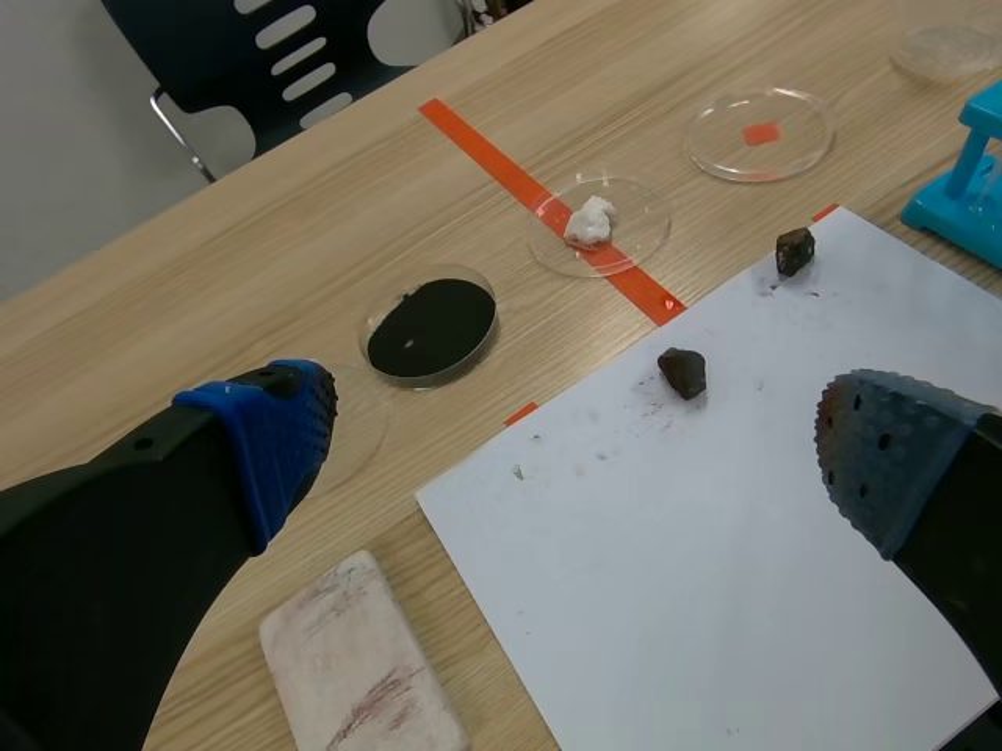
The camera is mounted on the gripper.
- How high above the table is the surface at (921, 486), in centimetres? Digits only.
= 17.4
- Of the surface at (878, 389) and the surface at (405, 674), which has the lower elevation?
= surface at (405, 674)
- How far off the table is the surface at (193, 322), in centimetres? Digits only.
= 0.0
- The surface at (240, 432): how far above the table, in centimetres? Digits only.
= 19.7
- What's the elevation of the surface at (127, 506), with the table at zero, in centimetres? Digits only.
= 20.9
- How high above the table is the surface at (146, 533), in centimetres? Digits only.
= 20.4
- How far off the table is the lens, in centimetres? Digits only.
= 26.2
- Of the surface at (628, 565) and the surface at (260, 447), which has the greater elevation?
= surface at (260, 447)
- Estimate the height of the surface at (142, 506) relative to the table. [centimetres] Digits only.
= 20.7
